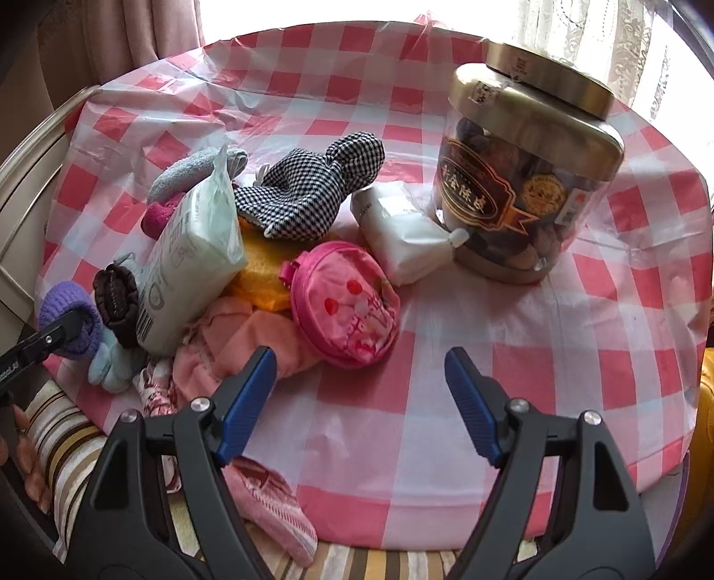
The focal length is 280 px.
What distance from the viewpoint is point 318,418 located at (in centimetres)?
14.8

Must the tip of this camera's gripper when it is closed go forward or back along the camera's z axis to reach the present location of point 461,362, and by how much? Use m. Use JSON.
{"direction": "back", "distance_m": 0.031}

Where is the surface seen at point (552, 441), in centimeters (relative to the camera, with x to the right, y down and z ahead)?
(5.6, 4.8, 5.5)

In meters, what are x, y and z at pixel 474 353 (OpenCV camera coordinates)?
(0.078, 0.052, 0.172)

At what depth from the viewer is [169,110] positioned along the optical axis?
287mm

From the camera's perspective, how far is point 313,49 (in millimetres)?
362

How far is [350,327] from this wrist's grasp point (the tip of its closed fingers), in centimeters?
2.0

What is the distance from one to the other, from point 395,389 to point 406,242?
96 millimetres

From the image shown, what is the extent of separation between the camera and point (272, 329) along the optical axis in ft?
0.474

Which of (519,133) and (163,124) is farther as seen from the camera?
(163,124)

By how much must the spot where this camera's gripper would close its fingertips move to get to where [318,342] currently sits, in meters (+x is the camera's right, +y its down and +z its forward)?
(-0.023, -0.003, 0.008)

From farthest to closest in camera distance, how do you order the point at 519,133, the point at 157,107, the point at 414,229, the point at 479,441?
the point at 157,107, the point at 414,229, the point at 519,133, the point at 479,441

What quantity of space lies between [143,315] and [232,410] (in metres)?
0.115

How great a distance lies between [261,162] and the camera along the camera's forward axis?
313mm

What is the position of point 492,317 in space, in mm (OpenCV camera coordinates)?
(98, 29, 187)

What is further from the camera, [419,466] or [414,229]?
[414,229]

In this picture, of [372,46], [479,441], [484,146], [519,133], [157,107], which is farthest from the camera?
[372,46]

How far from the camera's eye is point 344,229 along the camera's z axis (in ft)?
0.780

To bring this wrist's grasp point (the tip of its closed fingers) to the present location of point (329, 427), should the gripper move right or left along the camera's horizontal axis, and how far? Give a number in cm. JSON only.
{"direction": "left", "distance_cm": 2.0}

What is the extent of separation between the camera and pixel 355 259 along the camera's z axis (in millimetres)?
167

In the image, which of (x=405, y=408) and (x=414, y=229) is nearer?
(x=405, y=408)

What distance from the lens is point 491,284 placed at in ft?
0.669

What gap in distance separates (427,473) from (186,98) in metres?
0.548

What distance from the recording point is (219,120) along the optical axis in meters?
0.357

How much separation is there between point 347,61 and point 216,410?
1.697ft

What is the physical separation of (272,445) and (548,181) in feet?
0.739

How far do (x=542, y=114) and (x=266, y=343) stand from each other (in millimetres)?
196
